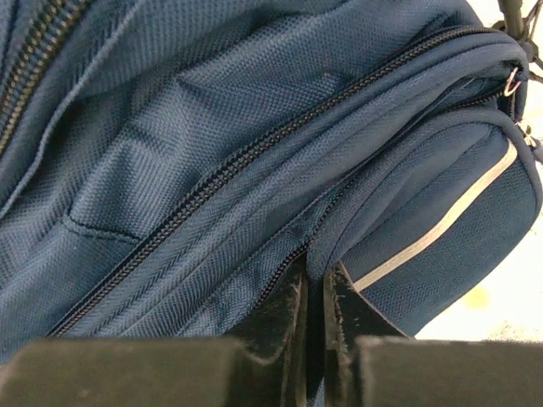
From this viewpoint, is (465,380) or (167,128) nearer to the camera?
(465,380)

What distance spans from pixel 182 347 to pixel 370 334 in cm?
5.1

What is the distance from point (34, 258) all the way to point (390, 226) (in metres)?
0.112

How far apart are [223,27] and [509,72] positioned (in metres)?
0.101

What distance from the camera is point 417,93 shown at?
0.381ft

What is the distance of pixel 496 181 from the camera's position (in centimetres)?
14.8

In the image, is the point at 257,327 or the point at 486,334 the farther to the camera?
the point at 486,334

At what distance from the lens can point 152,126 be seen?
0.114m

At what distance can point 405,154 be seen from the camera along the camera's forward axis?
4.93 inches

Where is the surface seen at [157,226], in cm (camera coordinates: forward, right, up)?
(12.1, -3.3, -0.7)

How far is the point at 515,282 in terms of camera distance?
367 mm

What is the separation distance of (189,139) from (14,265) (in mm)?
64

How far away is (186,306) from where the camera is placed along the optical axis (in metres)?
0.125

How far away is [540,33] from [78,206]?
48.3cm

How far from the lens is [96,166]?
117 millimetres

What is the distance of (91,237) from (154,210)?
0.063 ft

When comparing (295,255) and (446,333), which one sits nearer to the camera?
(295,255)

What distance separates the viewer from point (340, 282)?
0.108 metres

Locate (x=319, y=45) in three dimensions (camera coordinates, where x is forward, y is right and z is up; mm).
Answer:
(112, 14, 44)

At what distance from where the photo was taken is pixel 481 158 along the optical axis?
14.1 cm

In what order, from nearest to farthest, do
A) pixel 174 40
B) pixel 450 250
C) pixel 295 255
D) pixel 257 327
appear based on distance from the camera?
pixel 257 327, pixel 174 40, pixel 295 255, pixel 450 250

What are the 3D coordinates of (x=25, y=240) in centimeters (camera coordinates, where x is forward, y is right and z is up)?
(12.3, -7.0, -1.1)

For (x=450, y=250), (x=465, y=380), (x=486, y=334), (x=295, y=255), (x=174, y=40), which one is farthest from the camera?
(x=486, y=334)
